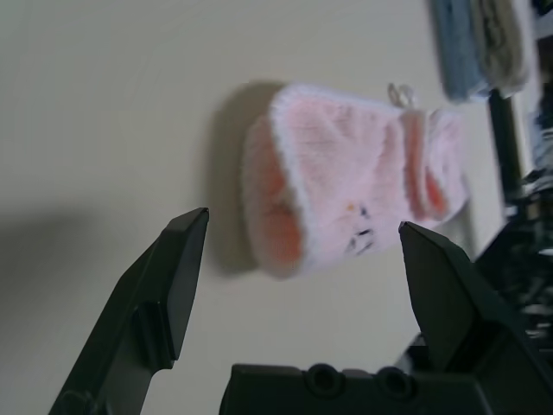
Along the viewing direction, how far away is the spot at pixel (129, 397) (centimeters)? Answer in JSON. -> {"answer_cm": 7.0}
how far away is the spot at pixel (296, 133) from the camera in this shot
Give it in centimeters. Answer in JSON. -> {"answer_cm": 18.5}
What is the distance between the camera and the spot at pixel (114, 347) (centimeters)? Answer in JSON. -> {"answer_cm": 6.3}
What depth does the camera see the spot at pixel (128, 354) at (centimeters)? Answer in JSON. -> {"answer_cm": 6.8}
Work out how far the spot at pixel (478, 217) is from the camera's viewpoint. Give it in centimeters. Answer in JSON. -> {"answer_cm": 57.5}
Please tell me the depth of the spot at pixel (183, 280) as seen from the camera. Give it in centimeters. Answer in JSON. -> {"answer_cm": 9.2}
